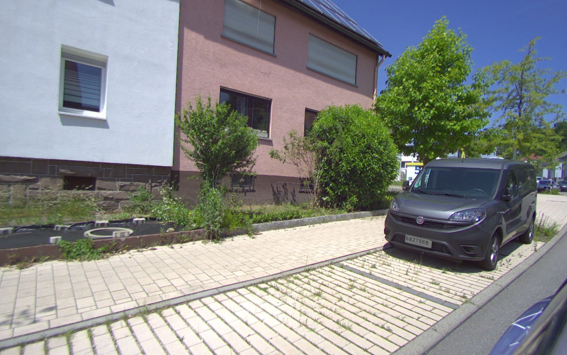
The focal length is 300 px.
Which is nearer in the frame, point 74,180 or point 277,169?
point 74,180

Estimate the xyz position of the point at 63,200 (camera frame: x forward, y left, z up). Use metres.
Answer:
(6.43, 4.74, -0.48)

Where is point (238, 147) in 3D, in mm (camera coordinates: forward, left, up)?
(6745, 1004, 636)

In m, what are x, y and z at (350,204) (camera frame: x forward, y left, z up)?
(9.05, -2.02, -0.77)

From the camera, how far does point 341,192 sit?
9078 millimetres

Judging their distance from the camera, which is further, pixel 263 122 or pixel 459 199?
pixel 263 122

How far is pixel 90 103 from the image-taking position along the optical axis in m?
7.10

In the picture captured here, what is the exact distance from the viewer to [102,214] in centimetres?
692

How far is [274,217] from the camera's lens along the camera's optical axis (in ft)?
22.6

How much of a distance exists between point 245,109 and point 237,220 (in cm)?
483

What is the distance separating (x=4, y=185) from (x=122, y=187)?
215 cm

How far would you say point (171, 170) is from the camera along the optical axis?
8.15 m

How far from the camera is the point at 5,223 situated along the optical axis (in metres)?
5.38

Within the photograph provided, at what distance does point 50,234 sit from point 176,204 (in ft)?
7.35

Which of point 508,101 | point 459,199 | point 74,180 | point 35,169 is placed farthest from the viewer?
point 508,101

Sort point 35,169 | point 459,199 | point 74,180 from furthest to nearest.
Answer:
point 74,180 > point 35,169 > point 459,199

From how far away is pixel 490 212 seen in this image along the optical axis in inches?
185

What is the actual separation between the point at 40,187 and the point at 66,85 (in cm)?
226

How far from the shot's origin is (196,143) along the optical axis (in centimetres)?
651

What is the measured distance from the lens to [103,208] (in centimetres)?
712

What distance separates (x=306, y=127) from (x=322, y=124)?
8.42 feet

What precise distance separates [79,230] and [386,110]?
12287 millimetres

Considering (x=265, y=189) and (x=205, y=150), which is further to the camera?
(x=265, y=189)
